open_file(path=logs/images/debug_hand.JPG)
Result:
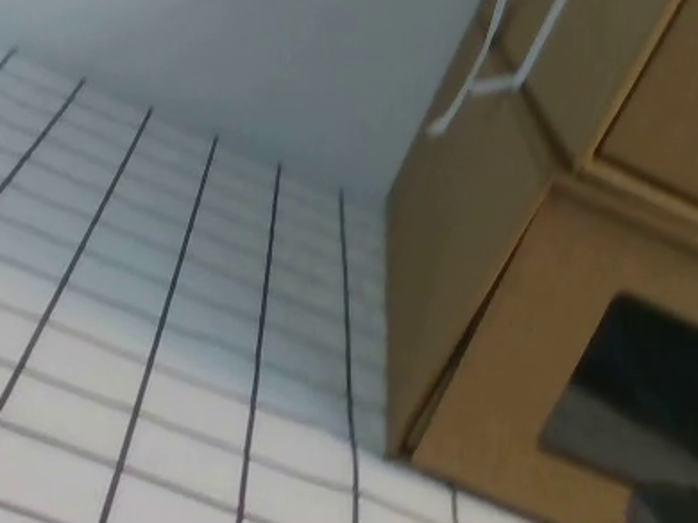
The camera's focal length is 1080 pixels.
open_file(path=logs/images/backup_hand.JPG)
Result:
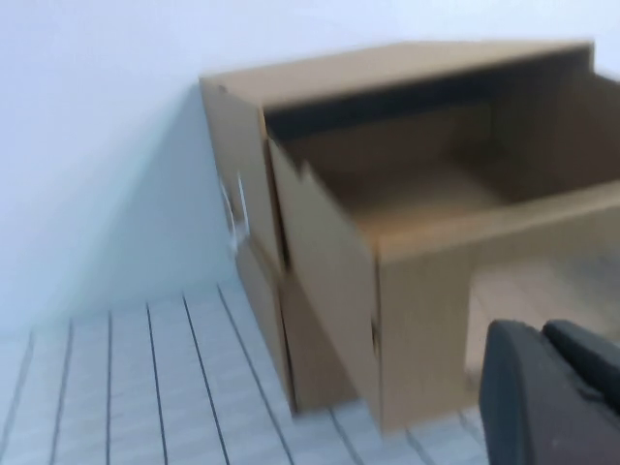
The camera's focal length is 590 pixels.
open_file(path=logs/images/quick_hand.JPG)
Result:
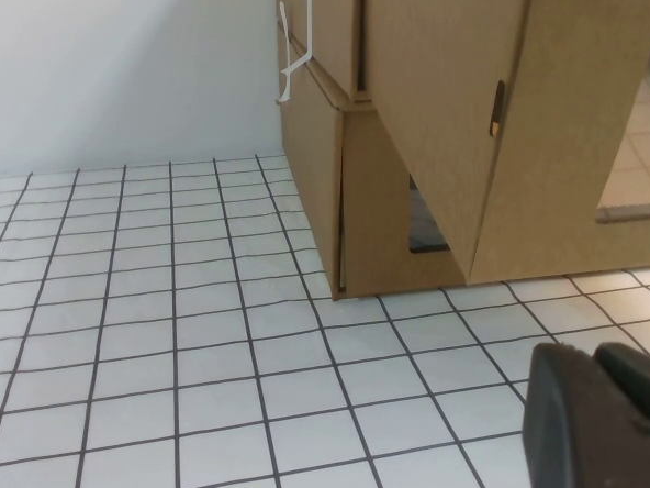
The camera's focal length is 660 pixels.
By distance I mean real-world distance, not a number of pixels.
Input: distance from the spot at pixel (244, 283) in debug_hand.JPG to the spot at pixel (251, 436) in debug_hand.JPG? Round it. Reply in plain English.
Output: It comes to 5 inches.
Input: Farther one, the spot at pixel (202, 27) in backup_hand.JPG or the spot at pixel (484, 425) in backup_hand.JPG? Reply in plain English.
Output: My answer is the spot at pixel (202, 27) in backup_hand.JPG.
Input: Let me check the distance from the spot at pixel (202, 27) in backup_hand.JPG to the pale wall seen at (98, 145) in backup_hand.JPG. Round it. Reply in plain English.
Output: Just about 6 inches.
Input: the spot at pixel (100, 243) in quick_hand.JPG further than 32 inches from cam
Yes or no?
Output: No
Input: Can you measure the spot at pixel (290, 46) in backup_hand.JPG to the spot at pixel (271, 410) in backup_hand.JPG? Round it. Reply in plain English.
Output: Around 14 inches.
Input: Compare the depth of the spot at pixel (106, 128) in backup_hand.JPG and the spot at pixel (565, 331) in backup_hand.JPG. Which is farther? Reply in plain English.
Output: The spot at pixel (106, 128) in backup_hand.JPG sits farther back.
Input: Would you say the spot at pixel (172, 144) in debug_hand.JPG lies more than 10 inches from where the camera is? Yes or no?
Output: Yes
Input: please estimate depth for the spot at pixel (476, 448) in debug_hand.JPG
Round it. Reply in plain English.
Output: Maybe 18 inches.
